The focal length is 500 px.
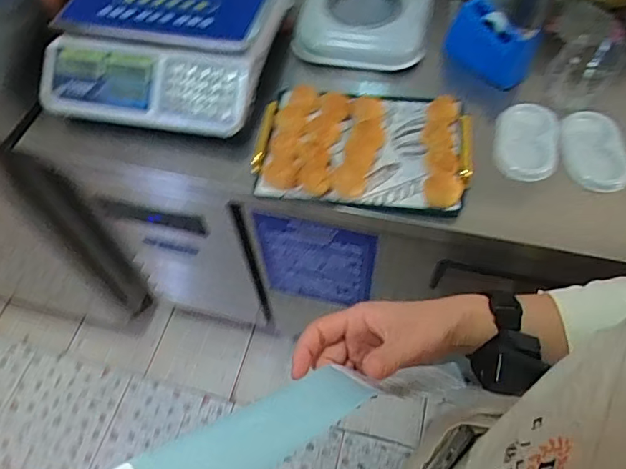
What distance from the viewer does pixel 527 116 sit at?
0.784 meters

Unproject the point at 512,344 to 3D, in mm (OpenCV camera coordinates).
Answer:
(157, 86, 395)

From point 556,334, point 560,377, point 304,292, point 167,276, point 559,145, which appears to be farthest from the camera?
point 167,276

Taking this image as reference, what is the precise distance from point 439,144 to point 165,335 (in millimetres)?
953

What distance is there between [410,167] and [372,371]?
44.9 centimetres

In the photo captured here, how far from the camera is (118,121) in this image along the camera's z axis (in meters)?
0.765

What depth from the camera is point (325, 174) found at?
70.7 centimetres

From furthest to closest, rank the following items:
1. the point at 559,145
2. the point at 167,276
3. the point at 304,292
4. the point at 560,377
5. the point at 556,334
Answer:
the point at 167,276 → the point at 304,292 → the point at 559,145 → the point at 556,334 → the point at 560,377

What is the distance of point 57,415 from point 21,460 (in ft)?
0.419

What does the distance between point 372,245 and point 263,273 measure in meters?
0.275

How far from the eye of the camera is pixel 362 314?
0.388 metres

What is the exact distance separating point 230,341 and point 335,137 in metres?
0.826

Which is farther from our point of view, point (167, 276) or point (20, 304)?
point (20, 304)

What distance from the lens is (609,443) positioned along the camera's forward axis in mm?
262

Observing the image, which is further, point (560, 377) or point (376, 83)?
point (376, 83)

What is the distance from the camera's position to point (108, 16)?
2.519 feet

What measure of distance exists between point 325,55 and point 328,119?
0.461ft

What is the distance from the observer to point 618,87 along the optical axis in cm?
75.6

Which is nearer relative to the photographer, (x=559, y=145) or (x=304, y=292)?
(x=559, y=145)

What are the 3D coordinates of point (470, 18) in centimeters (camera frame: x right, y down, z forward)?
(25.1, -34.5, 80.0)

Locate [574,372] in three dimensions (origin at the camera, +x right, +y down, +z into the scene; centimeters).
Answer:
(17.8, 9.4, 34.1)

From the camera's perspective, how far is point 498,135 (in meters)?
0.767

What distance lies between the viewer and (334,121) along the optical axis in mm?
779
